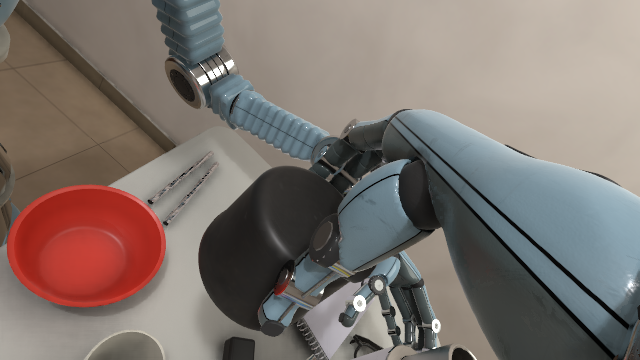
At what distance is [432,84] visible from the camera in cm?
97.9

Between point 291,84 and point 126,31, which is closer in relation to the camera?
point 291,84

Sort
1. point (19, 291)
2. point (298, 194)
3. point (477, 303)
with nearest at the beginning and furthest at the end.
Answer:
point (477, 303), point (298, 194), point (19, 291)

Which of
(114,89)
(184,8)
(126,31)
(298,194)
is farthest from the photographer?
(114,89)

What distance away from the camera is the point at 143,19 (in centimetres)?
117.3

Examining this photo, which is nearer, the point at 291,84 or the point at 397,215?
the point at 397,215

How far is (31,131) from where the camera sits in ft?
3.655

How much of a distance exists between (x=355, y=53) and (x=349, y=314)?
852 millimetres

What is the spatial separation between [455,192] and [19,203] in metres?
1.320

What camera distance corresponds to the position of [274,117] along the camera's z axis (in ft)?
1.566

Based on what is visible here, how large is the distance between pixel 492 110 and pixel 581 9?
0.304 meters

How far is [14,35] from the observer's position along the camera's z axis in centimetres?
126.6

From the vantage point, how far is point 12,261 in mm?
288

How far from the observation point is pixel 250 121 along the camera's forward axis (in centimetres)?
49.6

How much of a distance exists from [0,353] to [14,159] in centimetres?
104.8

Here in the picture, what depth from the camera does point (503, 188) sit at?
70mm

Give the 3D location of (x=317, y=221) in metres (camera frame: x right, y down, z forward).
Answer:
(-0.002, 0.025, 0.191)

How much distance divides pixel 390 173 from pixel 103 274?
0.407m

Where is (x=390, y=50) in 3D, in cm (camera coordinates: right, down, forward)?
(21.6, -39.8, 97.0)

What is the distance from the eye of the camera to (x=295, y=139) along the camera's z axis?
0.461 meters

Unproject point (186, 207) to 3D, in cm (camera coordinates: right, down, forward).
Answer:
(-21.3, 4.4, 50.5)

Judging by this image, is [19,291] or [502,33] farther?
[502,33]

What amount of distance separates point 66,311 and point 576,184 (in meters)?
0.447
